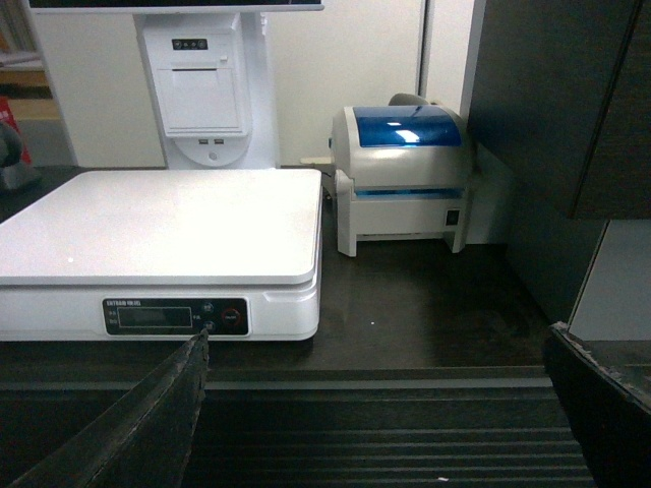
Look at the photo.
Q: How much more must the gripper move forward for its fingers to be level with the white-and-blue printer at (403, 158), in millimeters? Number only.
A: 409
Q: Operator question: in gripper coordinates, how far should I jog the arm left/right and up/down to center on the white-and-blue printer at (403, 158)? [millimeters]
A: right by 68 / down by 79
